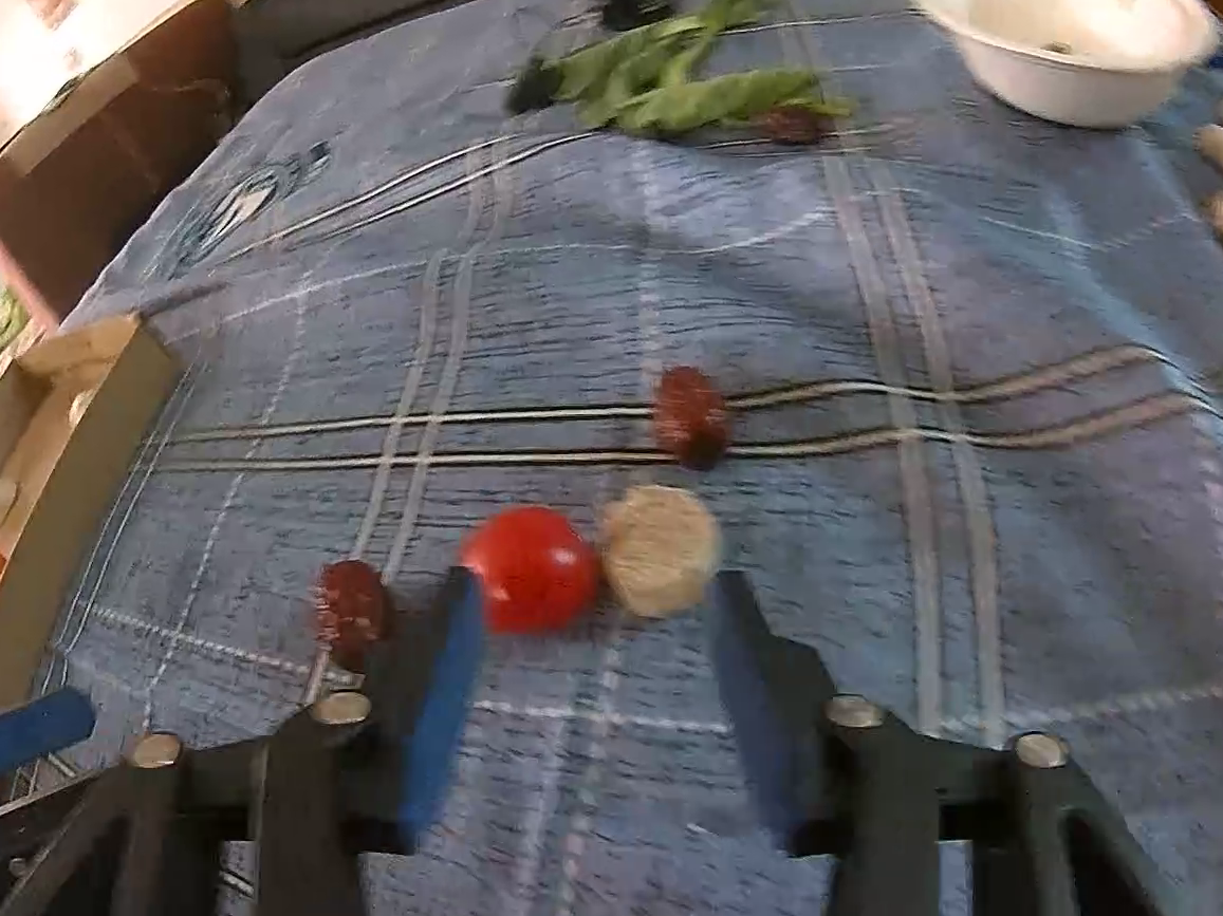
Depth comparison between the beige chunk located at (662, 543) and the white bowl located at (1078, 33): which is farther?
As for the beige chunk located at (662, 543) and the white bowl located at (1078, 33), the farther away is the white bowl.

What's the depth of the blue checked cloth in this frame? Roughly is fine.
The picture puts the blue checked cloth at a depth of 0.13 metres.

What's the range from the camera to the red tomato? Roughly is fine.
From the viewpoint of this photo, the red tomato is 0.14 metres away.

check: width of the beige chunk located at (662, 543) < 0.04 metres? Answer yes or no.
Yes

